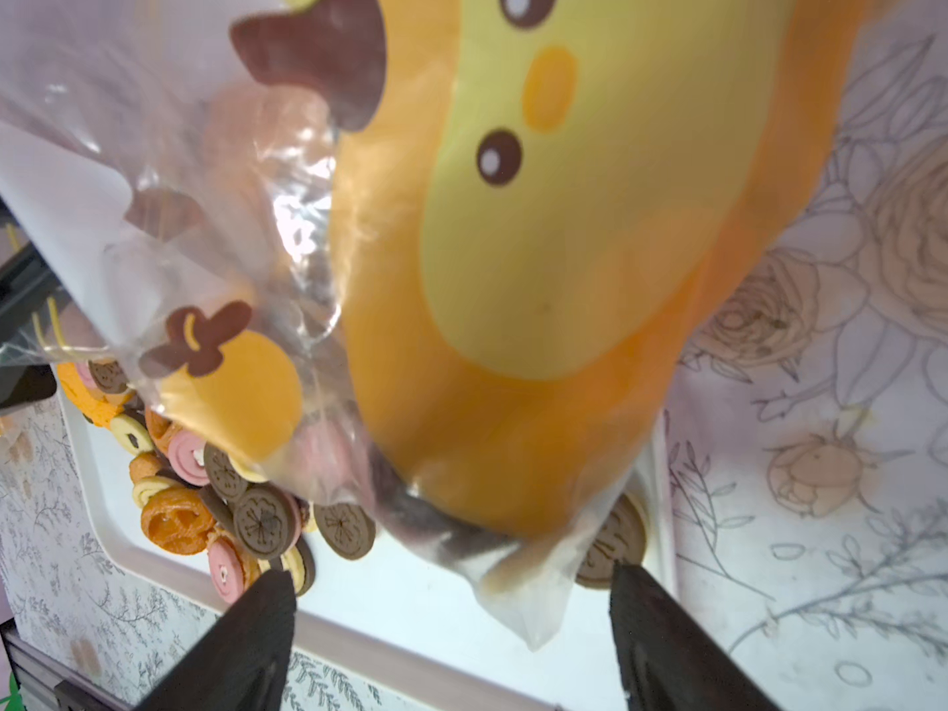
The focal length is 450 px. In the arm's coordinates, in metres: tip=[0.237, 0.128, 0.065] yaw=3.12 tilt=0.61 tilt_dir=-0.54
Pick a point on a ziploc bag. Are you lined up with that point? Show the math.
Ziploc bag: pixel (394, 160)
Spot straight below the gripper: (546, 485)
Gap right in the picture ≈ -0.003 m
Gap up in the picture ≈ 0.081 m
Picture right, in the arm's axes = (cos(yaw), sin(yaw)) = (cos(3.12), sin(3.12)) = (-1.000, 0.022)
Picture up, in the arm's axes = (-sin(yaw), cos(yaw)) = (-0.022, -1.000)
Move = gap right × picture right + gap up × picture up = -0.003 × (-1.000, 0.022) + 0.081 × (-0.022, -1.000) = (0.001, -0.081) m
New position = tip + move = (0.237, 0.128) + (0.001, -0.081) = (0.238, 0.047) m
Distance to move = √(0.001² + (-0.081)²) = 0.081 m
Lined up (within 0.02 m)? 0.081 ≥ 0.02, so no
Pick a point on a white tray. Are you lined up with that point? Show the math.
White tray: pixel (434, 648)
Spot straight below the gripper: (546, 485)
Gap right in the picture ≈ -0.043 m
Gap up in the picture ≈ -0.077 m
Picture right, in the arm's axes = (cos(yaw), sin(yaw)) = (cos(3.12), sin(3.12)) = (-1.000, 0.022)
Picture up, in the arm's axes = (-sin(yaw), cos(yaw)) = (-0.022, -1.000)
Move = gap right × picture right + gap up × picture up = -0.043 × (-1.000, 0.022) + (-0.077) × (-0.022, -1.000) = (0.045, 0.076) m
New position = tip + move = (0.237, 0.128) + (0.045, 0.076) = (0.282, 0.204) m
Distance to move = √(0.045² + 0.076²) = 0.088 m
Lined up (within 0.02 m)? 0.088 ≥ 0.02, so no
